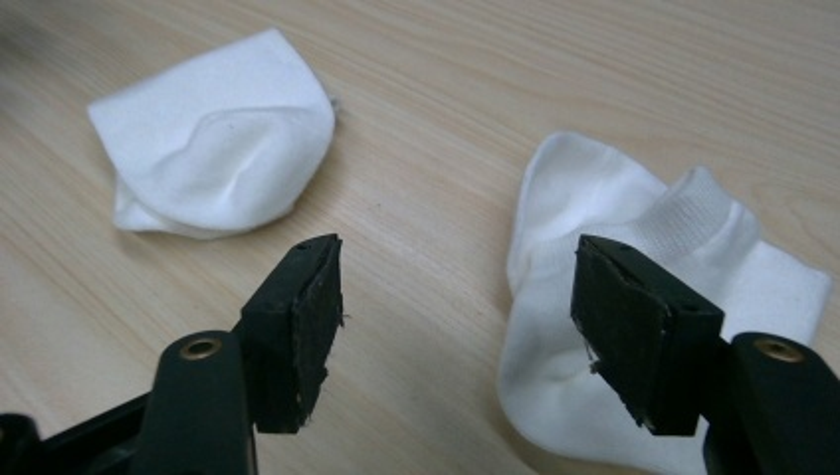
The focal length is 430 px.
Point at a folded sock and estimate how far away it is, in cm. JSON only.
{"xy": [224, 139], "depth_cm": 14.6}
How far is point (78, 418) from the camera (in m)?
0.122
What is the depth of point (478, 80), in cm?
20.3
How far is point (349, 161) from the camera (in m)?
0.175
